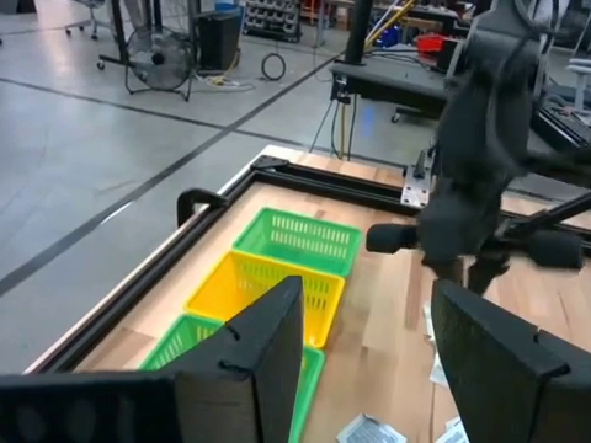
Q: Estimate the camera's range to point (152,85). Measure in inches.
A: About 149.1 inches from the camera.
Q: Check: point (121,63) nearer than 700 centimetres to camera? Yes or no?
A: Yes.
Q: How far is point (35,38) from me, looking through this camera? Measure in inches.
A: It's roughly 194.9 inches from the lens.
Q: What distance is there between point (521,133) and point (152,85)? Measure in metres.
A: Approximately 3.981 metres.
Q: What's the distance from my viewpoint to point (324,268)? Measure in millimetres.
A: Close to 576 millimetres.
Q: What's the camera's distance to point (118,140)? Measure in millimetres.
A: Close to 2939 millimetres.
